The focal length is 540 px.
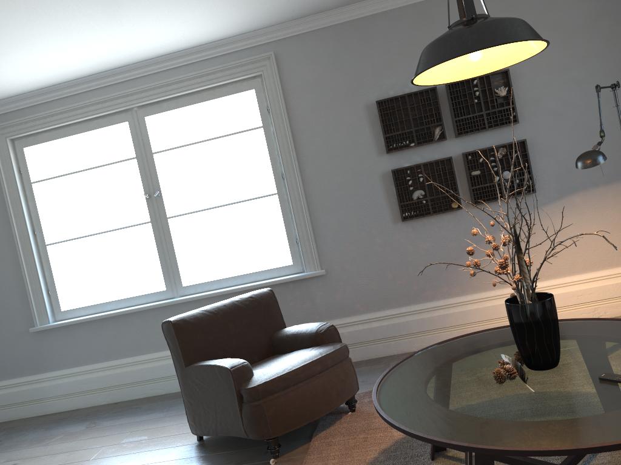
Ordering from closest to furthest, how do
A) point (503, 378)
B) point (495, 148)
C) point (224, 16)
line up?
1. point (503, 378)
2. point (224, 16)
3. point (495, 148)

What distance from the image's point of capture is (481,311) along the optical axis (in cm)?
416

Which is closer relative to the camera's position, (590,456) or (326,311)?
(590,456)

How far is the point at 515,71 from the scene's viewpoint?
405cm

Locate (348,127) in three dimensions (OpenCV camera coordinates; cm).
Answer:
(30, -80, 425)

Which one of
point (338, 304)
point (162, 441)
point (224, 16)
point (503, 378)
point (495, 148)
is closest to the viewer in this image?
point (503, 378)

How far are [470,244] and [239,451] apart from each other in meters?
2.30

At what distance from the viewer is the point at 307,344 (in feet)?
10.9

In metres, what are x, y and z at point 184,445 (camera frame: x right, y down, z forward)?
(-0.78, 1.35, 3.34)

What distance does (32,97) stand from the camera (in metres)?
4.56

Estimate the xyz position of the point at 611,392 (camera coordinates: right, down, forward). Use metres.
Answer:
(0.97, 0.53, 1.72)

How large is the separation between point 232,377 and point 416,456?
1.00 meters

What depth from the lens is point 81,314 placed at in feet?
15.5

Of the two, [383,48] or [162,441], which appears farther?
[383,48]

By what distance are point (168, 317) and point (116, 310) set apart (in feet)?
1.59

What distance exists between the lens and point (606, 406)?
1.64 meters

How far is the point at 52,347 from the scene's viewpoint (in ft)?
15.5

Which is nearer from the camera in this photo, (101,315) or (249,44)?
(249,44)

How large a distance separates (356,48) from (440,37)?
2.41 meters

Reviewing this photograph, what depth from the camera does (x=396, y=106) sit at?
4.17m

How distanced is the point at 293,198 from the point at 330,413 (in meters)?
1.74

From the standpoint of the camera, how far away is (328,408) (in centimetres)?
296

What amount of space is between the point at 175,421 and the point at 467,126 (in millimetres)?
3050
